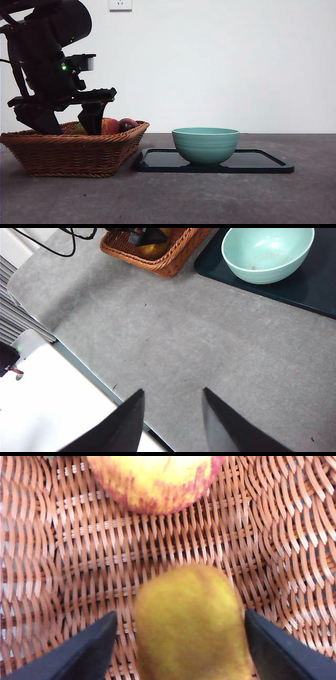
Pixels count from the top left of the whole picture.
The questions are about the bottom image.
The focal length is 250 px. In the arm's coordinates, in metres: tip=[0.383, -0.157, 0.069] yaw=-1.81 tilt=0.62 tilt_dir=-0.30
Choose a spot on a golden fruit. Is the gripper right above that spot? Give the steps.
Golden fruit: pixel (191, 628)
Going straight down, the gripper lands at: (184, 617)
Gap right in the picture ≈ 0.002 m
Gap up in the picture ≈ -0.006 m
Picture right, in the arm's axes = (cos(yaw), sin(yaw)) = (cos(-1.81), sin(-1.81)) = (-0.237, -0.972)
Picture up, in the arm's axes = (-sin(yaw), cos(yaw)) = (0.972, -0.237)
Move = gap right · picture right + gap up · picture up = 0.002 · (-0.237, -0.972) + (-0.006) · (0.972, -0.237) = (-0.006, -0.001) m
Goal = tip + move = (0.383, -0.157) + (-0.006, -0.001) = (0.377, -0.158) m
Length of the move = √((-0.006)² + (-0.001)²) = 0.006 m
Lined up (within 0.02 m)? 0.006 < 0.02, so yes
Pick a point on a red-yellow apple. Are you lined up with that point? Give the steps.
Red-yellow apple: pixel (155, 462)
Going straight down, the gripper lands at: (184, 617)
Gap right in the picture ≈ -0.013 m
Gap up in the picture ≈ 0.061 m
Picture right, in the arm's axes = (cos(yaw), sin(yaw)) = (cos(-1.81), sin(-1.81)) = (-0.237, -0.972)
Picture up, in the arm's axes = (-sin(yaw), cos(yaw)) = (0.972, -0.237)
Move = gap right · picture right + gap up · picture up = -0.013 · (-0.237, -0.972) + 0.061 · (0.972, -0.237) = (0.062, -0.002) m
Goal = tip + move = (0.383, -0.157) + (0.062, -0.002) = (0.445, -0.159) m
Length of the move = √(0.062² + (-0.002)²) = 0.062 m
Lined up (within 0.02 m)? 0.062 ≥ 0.02, so no
